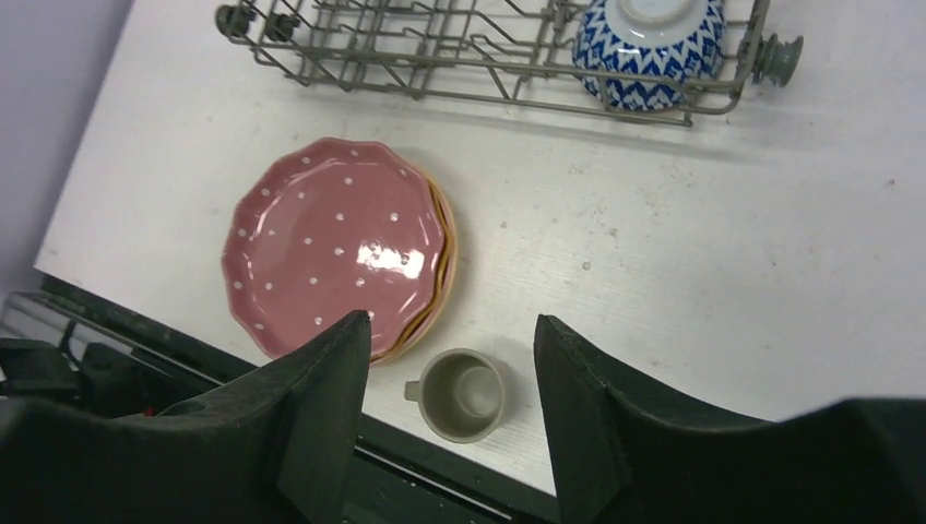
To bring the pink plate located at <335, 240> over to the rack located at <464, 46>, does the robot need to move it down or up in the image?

Up

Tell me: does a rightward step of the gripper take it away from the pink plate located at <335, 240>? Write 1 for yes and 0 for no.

1

